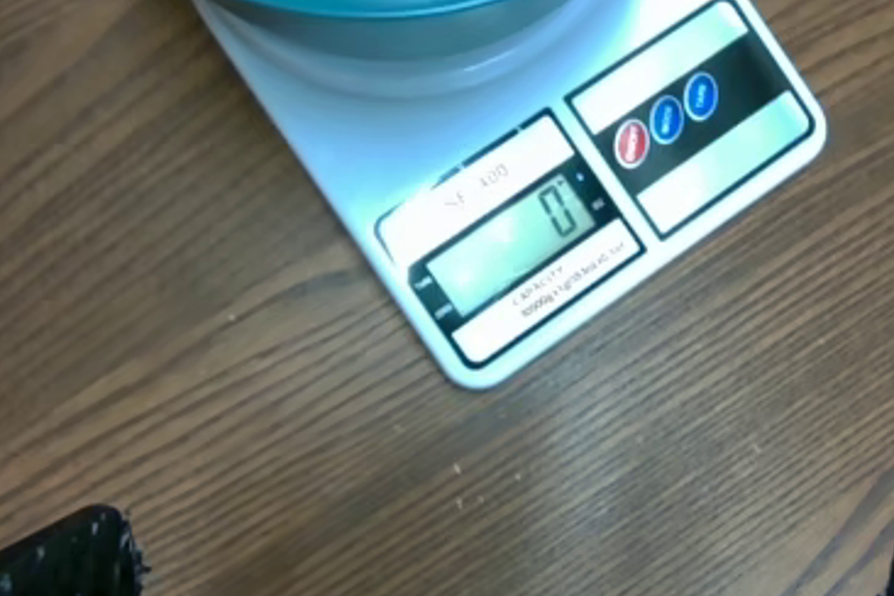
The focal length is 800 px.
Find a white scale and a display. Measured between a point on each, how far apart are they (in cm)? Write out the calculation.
White scale: pixel (531, 164), depth: about 24.9 cm
Display: pixel (541, 223), depth: about 24.8 cm
Difference across the image: about 1.9 cm
Depth difference = 24.9 - 24.8 = 0.1 cm
Distance = sqrt(difference across the image^2 + depth difference^2) = sqrt(1.9^2 + 0.1^2) = 1.9 cm
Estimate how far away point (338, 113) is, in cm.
24.5
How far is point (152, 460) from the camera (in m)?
0.247
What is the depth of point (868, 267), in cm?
27.3
